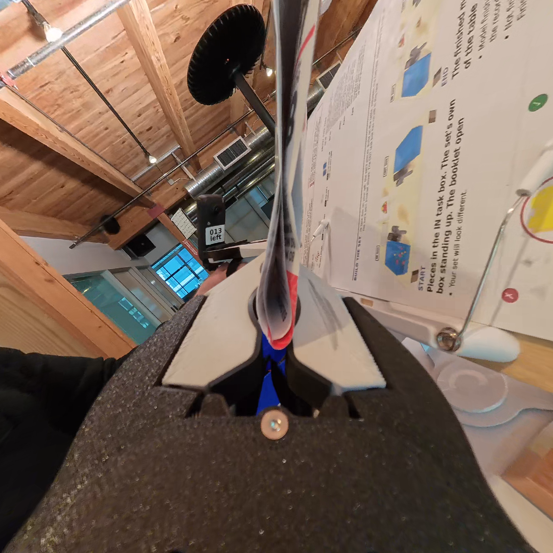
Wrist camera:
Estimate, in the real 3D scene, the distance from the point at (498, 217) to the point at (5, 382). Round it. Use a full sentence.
Measured in 3D, the distance from the point at (498, 217) to the point at (5, 382) is 0.55 m.
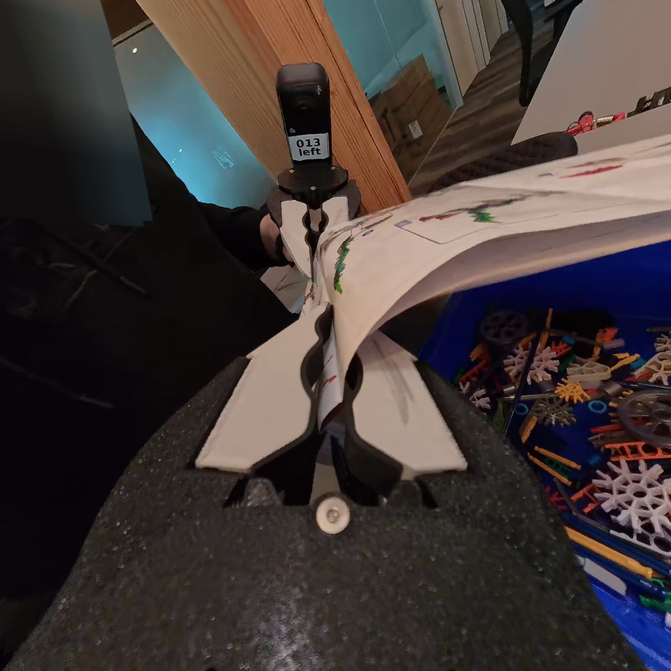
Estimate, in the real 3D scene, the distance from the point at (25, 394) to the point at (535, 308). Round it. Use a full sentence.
Measured in 3D, the distance from the point at (25, 394) to the point at (535, 308) is 0.39 m.
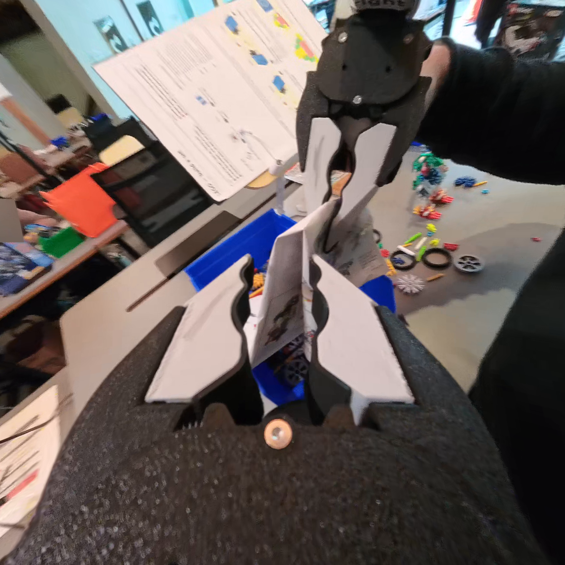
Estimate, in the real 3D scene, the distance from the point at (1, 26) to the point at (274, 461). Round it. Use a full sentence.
Measured in 3D, the distance from the point at (1, 26) to the point at (274, 461) is 7.89 m.
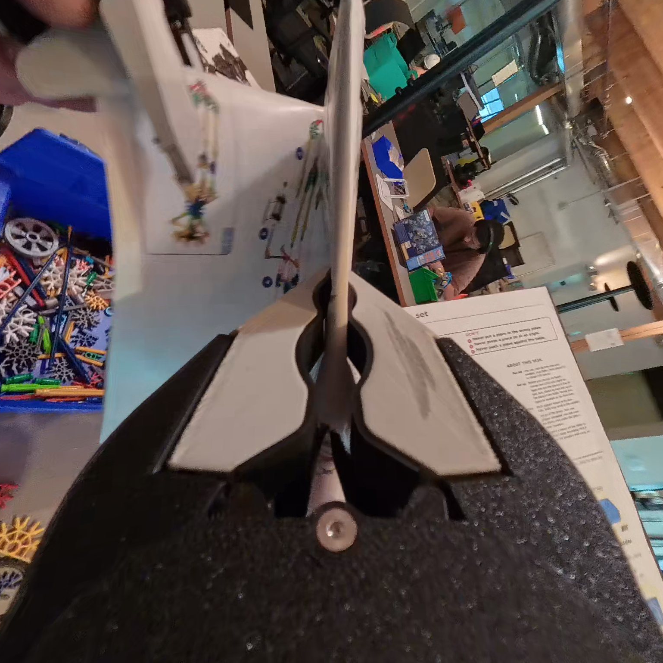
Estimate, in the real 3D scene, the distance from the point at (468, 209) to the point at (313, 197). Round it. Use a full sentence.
Measured in 3D, the distance from the point at (468, 209) to the point at (313, 197) is 4.61 m.
